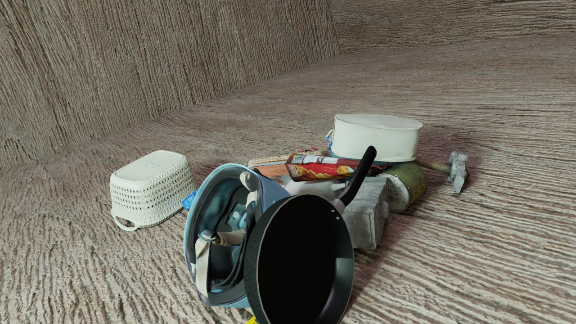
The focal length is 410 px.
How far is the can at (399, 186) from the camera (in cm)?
86.6
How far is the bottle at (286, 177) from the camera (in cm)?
117.0
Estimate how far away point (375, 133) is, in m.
0.860
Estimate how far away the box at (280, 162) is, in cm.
98.7
